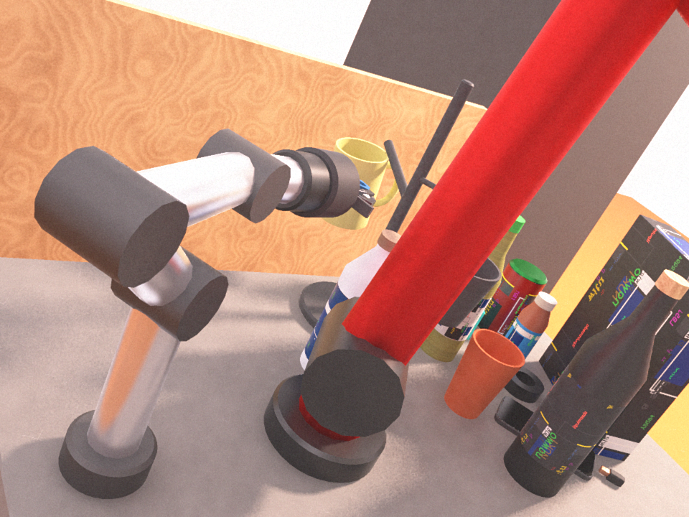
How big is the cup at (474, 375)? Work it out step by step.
Real size ≈ 11.6 cm
Endpoints: (448, 405), (507, 339)
Size in the image = √((507 - 448)² + (405 - 339)²) = 89 px
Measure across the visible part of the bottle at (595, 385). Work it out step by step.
Real size ≈ 30.6 cm
Endpoints: (519, 484), (681, 277)
Size in the image = √((681 - 519)² + (484 - 277)²) = 263 px
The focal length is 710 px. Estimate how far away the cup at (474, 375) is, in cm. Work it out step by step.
Distance = focal length × real size / size in the image = 710 × 11.6 / 89 = 92.5 cm
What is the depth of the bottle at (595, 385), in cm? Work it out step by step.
Distance = focal length × real size / size in the image = 710 × 30.6 / 263 = 82.6 cm
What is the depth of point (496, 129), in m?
0.584
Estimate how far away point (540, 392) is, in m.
1.020
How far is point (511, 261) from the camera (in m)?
1.124
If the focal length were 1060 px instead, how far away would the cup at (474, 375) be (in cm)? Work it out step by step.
Distance = focal length × real size / size in the image = 1060 × 11.6 / 89 = 138.2 cm
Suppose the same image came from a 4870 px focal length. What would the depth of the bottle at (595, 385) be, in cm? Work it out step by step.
Distance = focal length × real size / size in the image = 4870 × 30.6 / 263 = 566.6 cm
